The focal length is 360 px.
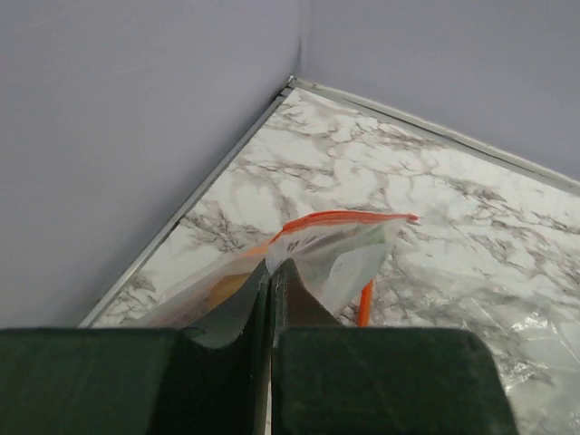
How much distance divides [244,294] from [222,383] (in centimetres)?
5.2

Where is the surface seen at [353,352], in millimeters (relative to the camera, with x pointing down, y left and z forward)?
(12, -5, 32)

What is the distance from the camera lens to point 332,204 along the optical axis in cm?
56.8

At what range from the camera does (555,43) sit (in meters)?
0.483

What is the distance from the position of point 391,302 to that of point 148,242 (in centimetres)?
37.2

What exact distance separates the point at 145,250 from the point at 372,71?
506mm

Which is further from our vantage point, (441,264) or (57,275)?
(441,264)

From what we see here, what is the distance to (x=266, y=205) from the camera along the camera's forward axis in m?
0.566

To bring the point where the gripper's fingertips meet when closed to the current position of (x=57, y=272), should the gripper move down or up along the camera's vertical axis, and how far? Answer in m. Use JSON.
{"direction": "down", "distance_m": 0.042}

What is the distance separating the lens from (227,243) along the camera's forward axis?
1.737ft

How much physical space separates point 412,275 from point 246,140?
1.196ft

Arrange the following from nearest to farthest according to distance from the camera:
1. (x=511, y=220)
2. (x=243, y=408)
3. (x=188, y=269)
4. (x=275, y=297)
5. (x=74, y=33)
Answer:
(x=243, y=408) → (x=275, y=297) → (x=74, y=33) → (x=188, y=269) → (x=511, y=220)

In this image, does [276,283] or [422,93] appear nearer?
[276,283]

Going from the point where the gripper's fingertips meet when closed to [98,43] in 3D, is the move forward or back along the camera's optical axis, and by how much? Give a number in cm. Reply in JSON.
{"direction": "forward", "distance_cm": 19.3}

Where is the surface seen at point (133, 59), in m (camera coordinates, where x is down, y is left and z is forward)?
(-0.178, 0.175, 0.385)

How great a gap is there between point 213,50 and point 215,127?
12.3 centimetres

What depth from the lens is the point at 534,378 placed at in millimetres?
438

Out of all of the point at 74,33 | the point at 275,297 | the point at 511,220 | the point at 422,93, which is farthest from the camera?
the point at 422,93

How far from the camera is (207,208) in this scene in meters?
0.560

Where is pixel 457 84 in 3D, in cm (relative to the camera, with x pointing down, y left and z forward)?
(-23.2, -27.7, 59.5)

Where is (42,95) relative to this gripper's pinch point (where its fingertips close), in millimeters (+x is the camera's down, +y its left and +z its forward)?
(-133, 220, 169)

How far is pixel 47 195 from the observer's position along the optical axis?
367mm

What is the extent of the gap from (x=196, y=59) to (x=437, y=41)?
375 mm

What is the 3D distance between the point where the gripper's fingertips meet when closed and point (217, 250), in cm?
38.9

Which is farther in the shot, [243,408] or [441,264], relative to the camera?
[441,264]

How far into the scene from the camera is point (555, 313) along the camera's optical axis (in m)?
0.482

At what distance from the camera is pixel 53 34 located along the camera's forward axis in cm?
30.6
